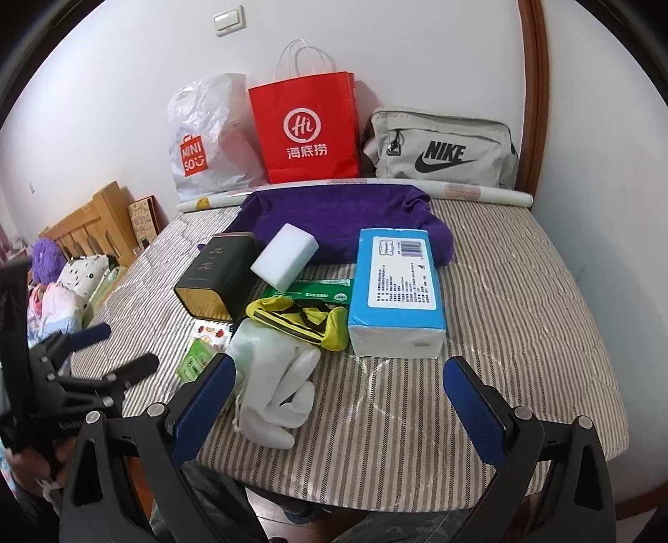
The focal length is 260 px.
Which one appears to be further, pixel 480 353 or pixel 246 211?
pixel 246 211

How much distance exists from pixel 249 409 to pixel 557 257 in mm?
527

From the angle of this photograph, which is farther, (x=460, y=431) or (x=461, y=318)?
(x=461, y=318)

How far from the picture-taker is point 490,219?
43.5 centimetres

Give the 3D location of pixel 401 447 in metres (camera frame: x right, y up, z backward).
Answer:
(0.055, -0.146, -0.192)

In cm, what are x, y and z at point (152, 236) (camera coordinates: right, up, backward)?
(-73.9, 19.0, -80.9)

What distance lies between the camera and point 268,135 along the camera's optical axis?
0.515m

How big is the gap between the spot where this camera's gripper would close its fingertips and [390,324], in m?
0.099

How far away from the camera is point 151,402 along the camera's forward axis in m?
0.229

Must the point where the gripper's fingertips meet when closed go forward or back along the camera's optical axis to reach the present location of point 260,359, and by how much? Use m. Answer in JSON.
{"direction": "forward", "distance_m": 0.089}

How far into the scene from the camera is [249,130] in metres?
0.545

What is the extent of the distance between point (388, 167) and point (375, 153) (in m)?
0.054

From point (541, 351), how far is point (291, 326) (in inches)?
11.52

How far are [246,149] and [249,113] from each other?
99 mm

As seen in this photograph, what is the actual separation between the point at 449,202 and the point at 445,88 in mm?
328

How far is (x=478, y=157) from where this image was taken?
1.476 ft

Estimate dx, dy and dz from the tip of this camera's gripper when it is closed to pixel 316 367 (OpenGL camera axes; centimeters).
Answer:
(-2.5, -5.1, -13.0)

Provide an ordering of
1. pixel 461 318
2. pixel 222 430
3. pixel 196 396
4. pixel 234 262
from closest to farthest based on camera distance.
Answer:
pixel 196 396 → pixel 222 430 → pixel 461 318 → pixel 234 262

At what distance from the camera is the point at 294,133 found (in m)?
0.508

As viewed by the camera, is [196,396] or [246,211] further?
[246,211]

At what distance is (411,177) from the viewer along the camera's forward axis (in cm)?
50.9

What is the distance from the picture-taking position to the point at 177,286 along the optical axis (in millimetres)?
282

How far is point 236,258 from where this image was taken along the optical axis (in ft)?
1.031

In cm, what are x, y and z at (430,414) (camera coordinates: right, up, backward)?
(8.6, -12.3, -21.0)

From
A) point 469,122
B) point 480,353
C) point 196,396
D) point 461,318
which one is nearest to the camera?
point 196,396

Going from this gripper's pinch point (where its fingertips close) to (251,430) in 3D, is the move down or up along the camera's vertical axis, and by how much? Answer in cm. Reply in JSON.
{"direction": "down", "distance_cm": 8.6}

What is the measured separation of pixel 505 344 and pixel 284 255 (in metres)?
0.290
